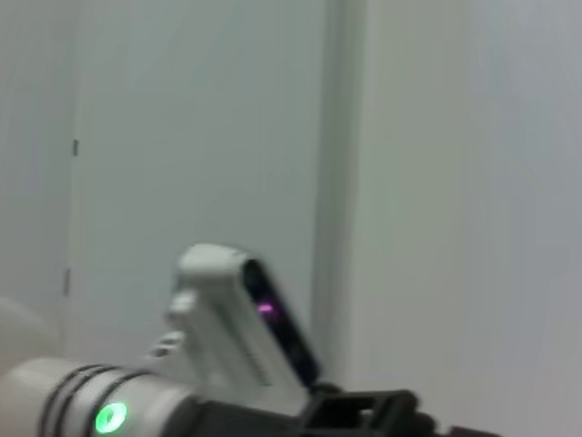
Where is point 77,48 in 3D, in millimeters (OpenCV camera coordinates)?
(-311, -247, 1394)

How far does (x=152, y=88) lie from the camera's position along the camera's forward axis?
1373mm

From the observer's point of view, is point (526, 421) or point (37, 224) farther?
point (37, 224)

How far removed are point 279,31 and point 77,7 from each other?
11.70 inches

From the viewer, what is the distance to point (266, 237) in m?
1.399

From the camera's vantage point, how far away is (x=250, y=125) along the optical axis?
4.545 feet

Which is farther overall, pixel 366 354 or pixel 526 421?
pixel 366 354

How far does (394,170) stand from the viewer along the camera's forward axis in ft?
3.756

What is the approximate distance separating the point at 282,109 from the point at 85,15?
12.20 inches

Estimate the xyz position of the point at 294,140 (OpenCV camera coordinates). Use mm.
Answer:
(6, -113, 1391)

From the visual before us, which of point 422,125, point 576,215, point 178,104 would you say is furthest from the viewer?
point 178,104

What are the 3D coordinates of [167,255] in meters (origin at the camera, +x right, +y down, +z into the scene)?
(-0.179, 0.053, 1.394)

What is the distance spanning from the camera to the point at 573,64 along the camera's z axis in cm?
81.2

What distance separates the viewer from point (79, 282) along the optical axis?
1.387 m

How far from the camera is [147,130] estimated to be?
1.377m

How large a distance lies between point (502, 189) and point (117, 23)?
684mm

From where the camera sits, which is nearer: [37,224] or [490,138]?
[490,138]

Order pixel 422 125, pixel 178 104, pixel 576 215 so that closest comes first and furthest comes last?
pixel 576 215 < pixel 422 125 < pixel 178 104

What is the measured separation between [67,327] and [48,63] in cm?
38.3

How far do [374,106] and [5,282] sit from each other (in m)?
0.601

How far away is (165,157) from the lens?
138.2 cm

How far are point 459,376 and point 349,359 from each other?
29.4cm

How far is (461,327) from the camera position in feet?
3.157
